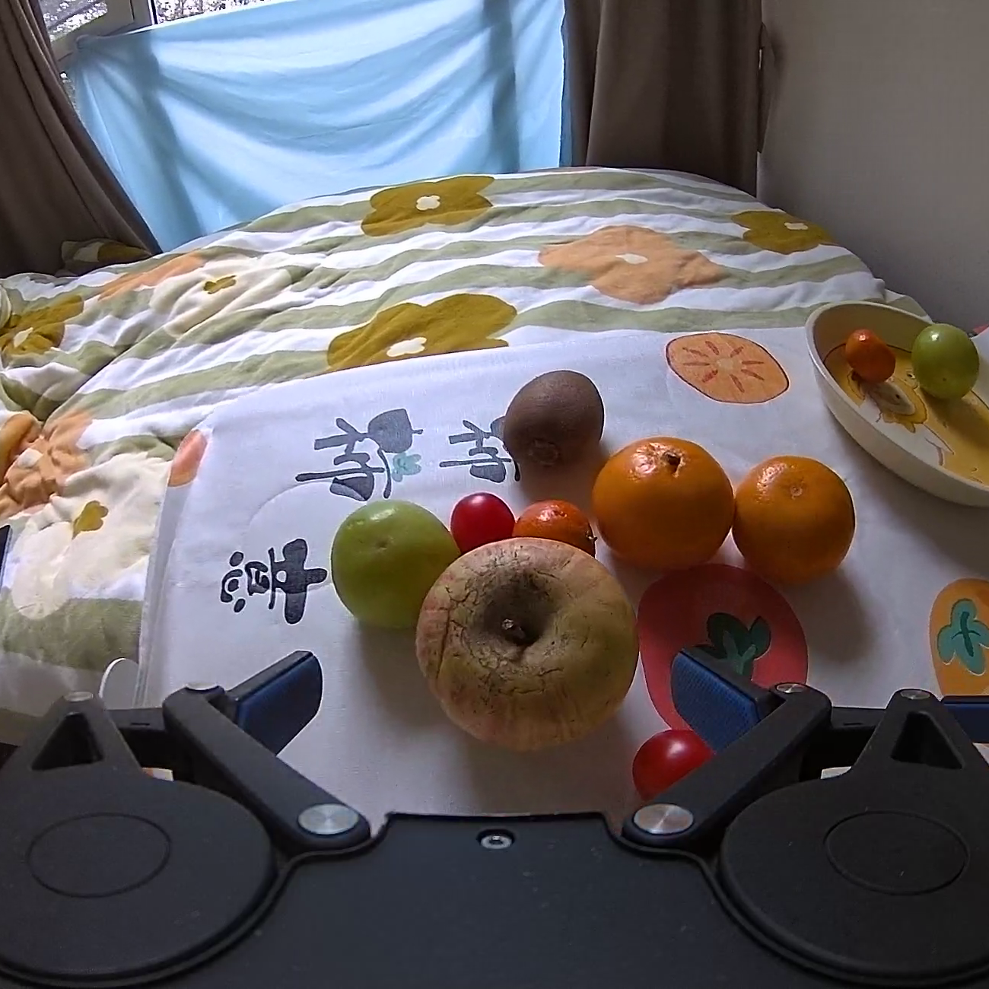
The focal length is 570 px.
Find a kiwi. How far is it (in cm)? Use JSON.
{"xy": [554, 417], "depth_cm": 26.6}
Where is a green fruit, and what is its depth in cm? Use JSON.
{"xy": [946, 360], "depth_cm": 27.8}
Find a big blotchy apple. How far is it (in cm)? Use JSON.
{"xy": [527, 643], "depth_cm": 17.0}
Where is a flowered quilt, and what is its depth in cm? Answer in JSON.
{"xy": [354, 290], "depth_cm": 82.7}
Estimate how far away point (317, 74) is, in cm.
104.1
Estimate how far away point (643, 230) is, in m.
0.897
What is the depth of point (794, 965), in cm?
3.7
